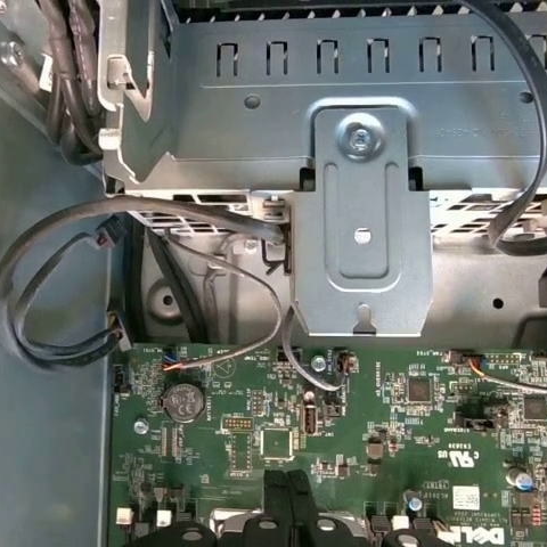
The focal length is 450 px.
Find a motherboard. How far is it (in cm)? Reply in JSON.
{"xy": [435, 447], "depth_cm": 23.0}
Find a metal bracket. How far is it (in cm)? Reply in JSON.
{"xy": [362, 239], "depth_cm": 16.2}
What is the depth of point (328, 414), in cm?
23.5
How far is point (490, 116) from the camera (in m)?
0.162
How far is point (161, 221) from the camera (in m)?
0.226
